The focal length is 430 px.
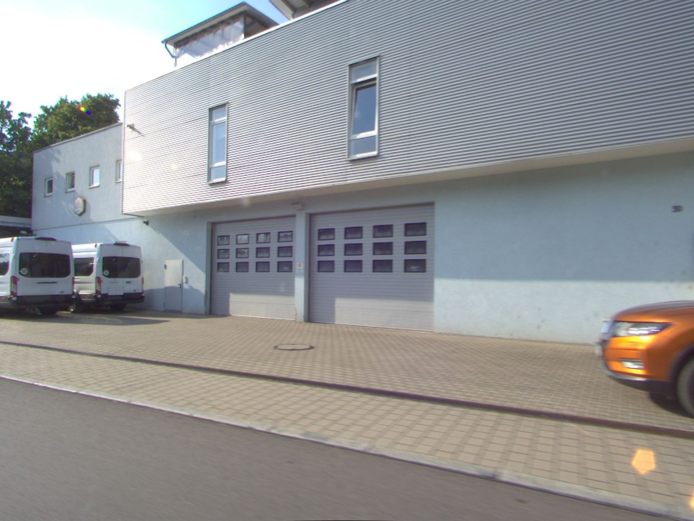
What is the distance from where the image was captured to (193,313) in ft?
53.0

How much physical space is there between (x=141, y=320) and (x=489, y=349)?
10623mm

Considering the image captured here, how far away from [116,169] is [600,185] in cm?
1992

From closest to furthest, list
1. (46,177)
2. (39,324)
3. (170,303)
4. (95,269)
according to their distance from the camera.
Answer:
(39,324)
(95,269)
(170,303)
(46,177)

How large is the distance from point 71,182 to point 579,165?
24193mm

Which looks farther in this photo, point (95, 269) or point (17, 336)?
point (95, 269)

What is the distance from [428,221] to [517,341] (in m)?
3.92

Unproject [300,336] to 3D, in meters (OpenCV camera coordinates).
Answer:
(-1.14, 1.78, 10.31)

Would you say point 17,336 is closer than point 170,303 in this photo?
Yes

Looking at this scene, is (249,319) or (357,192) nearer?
(357,192)

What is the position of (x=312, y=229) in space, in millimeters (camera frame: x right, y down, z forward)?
(-1155, -981, 14277)

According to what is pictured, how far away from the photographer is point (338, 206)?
13.4m

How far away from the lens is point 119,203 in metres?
20.0

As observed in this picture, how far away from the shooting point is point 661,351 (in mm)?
4325

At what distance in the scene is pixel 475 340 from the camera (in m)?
10.2

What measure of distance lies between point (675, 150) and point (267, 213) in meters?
11.3

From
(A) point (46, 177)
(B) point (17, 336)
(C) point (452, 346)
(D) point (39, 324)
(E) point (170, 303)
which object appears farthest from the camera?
(A) point (46, 177)

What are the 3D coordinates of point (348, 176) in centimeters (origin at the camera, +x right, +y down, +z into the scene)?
(4, -226, 1203)

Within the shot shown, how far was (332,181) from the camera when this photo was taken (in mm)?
12313

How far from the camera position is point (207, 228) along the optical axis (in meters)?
16.7

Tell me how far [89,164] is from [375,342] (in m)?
19.5

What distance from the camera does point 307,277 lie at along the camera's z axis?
46.3 feet

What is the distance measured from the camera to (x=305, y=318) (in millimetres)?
13995
